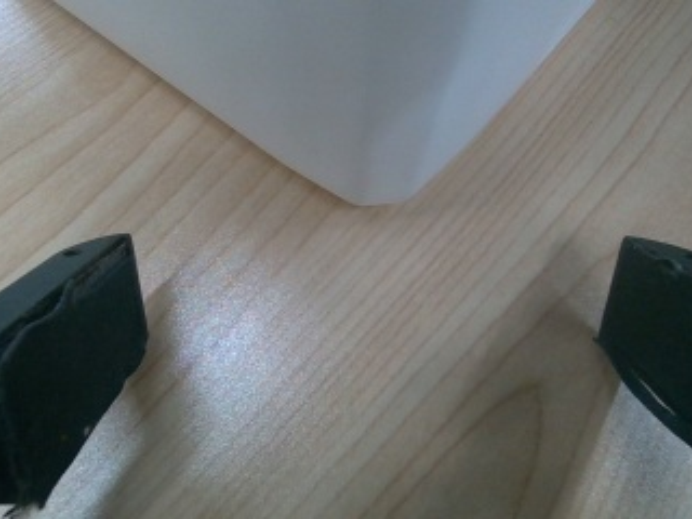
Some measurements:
<question>Find the distance between the spot at pixel <321, 362> and the camera.</question>
<answer>3.9 in</answer>
<question>Between the spot at pixel <280, 104> and the spot at pixel <576, 65>, what's the distance?</question>
<answer>3.8 in</answer>
<question>I want to know how far the spot at pixel <31, 213> is from the camera.</question>
<answer>4.3 in</answer>
<question>Estimate how far from the lens the spot at pixel <643, 463> is.</question>
<answer>3.7 in</answer>
<question>Estimate how far from the lens the spot at pixel <280, 104> is.</question>
<answer>3.3 in</answer>
<question>How far does the camera sit from the spot at pixel <643, 42>?</question>
<answer>5.3 in</answer>
<question>What distance is the spot at pixel <576, 65> from the camera at?</question>
<answer>5.2 in</answer>
<question>Measure the straight-line distance from the spot at pixel <321, 362> to the spot at pixel <31, 213>.</question>
<answer>3.1 in</answer>
